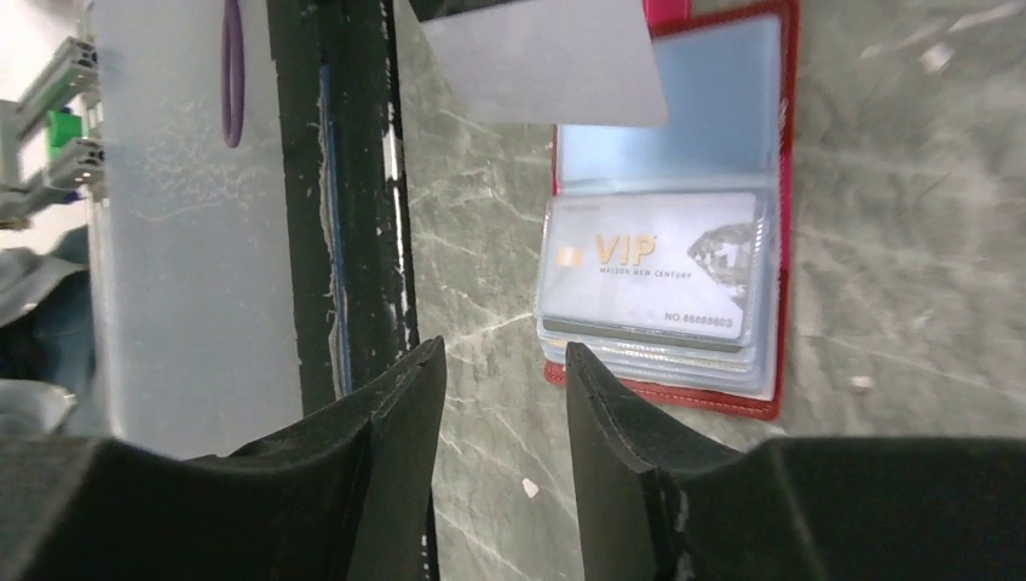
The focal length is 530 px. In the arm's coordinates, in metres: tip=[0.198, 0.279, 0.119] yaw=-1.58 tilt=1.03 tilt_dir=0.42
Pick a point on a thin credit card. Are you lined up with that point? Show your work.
Thin credit card: at (650, 254)
Where the gripper would land if lowered vertically: (619, 337)
Gap right in the image ≈ 0.013 m
Gap up in the image ≈ 0.033 m
Image right, in the arm's axes = (cos(yaw), sin(yaw)) = (cos(-1.58), sin(-1.58)) = (-0.009, -1.000)
Image up, in the arm's axes = (-sin(yaw), cos(yaw)) = (1.000, -0.009)
Move = gap right × image right + gap up × image up = 0.013 × (-0.009, -1.000) + 0.033 × (1.000, -0.009) = (0.033, -0.013) m
New position = tip + move = (0.198, 0.279) + (0.033, -0.013) = (0.231, 0.266) m
Length of the move = √(0.033² + (-0.013)²) = 0.035 m
Lined up (within 0.02 m)? 0.035 ≥ 0.02, so no
